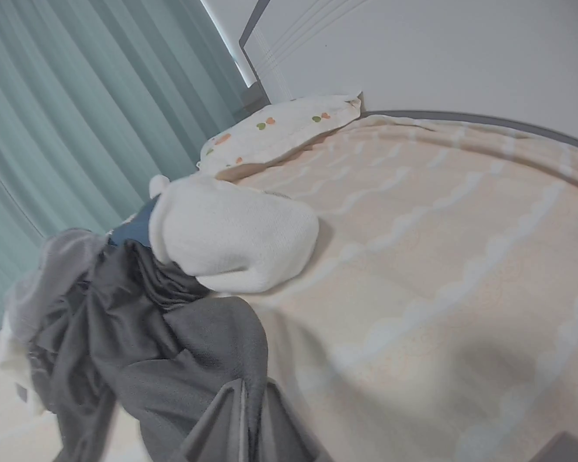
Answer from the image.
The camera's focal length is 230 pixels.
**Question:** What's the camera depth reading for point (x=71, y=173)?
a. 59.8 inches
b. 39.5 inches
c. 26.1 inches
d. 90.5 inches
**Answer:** b.

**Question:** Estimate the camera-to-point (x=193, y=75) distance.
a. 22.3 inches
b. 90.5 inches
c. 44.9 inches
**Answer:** c.

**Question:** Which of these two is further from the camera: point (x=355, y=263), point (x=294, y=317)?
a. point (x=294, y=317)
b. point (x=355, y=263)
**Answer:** b.

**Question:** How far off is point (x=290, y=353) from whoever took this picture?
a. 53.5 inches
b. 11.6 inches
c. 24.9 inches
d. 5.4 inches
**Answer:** d.

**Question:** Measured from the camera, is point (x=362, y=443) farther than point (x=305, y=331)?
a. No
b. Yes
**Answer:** a.

